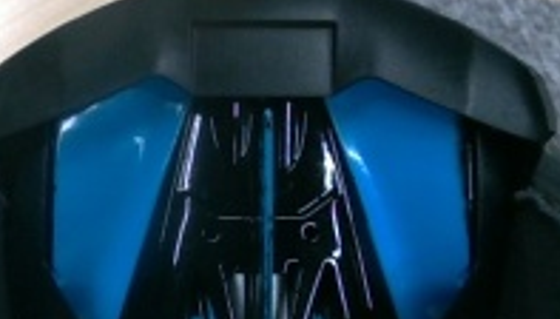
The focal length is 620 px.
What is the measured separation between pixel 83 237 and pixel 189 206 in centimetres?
1.4

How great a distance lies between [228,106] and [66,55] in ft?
0.066

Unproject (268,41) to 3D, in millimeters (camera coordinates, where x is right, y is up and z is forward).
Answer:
(-2, 14, 71)

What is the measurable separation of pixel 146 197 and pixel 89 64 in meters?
0.017

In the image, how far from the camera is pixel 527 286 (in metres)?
0.080

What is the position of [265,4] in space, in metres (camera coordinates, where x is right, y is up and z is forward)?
(-0.002, 0.018, 0.071)

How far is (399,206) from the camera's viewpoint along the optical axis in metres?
0.076

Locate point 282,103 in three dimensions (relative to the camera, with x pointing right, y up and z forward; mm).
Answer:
(0, 6, 72)

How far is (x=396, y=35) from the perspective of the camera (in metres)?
0.072

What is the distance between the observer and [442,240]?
0.257ft

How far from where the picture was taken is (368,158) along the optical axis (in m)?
0.074

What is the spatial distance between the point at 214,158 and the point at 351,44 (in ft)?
0.067

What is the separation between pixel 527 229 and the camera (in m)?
0.080

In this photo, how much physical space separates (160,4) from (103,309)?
0.038 m

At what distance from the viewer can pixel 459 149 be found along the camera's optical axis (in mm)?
77

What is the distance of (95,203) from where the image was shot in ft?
0.242

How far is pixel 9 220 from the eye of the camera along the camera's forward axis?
76 millimetres
